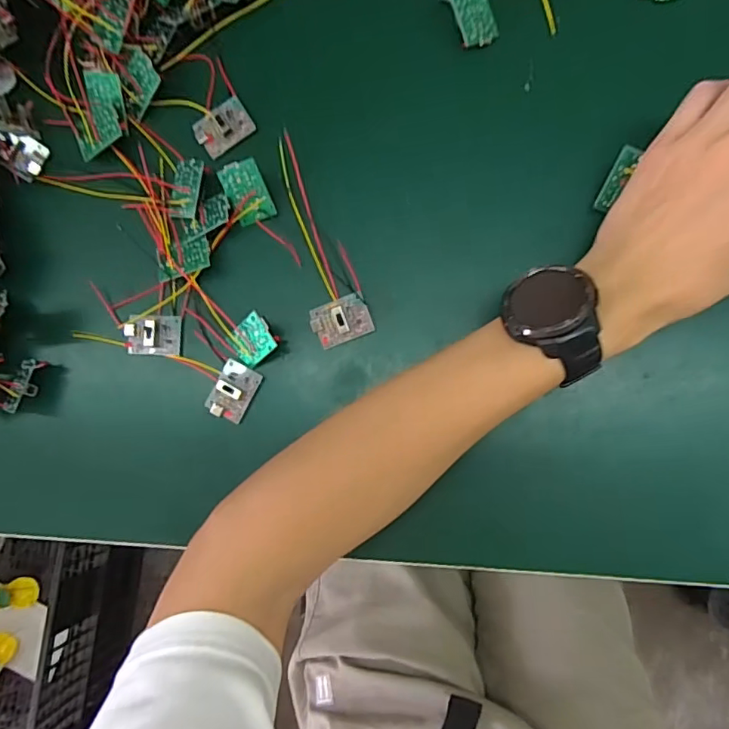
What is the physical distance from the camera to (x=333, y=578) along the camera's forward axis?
0.51 m

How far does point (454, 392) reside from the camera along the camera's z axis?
27.8 cm

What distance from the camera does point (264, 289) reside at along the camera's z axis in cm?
36.0

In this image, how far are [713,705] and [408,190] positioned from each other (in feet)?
3.79

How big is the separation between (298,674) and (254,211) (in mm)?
417

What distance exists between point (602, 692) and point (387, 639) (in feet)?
0.57

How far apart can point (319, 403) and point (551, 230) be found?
0.593ft

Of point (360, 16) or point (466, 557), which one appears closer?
point (466, 557)

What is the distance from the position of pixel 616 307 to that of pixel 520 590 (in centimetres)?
27.9

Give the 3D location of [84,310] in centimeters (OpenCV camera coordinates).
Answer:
(-20.9, -3.9, 41.4)

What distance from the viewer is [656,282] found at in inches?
11.12

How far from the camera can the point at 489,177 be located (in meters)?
0.35

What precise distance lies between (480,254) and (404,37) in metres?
0.15

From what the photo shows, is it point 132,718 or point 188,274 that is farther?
point 188,274

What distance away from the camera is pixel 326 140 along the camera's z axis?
356 mm

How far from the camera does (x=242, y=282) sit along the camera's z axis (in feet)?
1.19

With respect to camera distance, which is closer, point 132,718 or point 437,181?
point 132,718

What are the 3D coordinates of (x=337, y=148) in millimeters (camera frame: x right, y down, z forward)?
(-17, -135, 356)

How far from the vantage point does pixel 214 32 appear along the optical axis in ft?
1.26

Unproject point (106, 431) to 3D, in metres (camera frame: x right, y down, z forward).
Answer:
(-0.177, 0.047, 0.372)

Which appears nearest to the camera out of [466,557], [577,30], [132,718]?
[132,718]

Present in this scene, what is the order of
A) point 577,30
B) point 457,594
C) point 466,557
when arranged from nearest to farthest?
point 466,557 < point 577,30 < point 457,594

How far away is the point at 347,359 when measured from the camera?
350 millimetres
